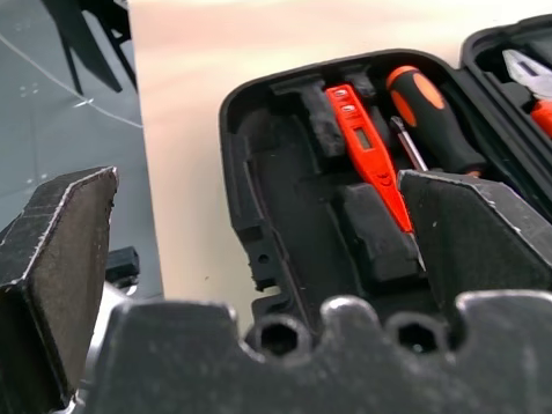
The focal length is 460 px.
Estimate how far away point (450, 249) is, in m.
0.08
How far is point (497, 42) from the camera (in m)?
0.28
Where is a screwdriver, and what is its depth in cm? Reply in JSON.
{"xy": [422, 106], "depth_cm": 25.2}
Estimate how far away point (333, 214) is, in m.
0.23
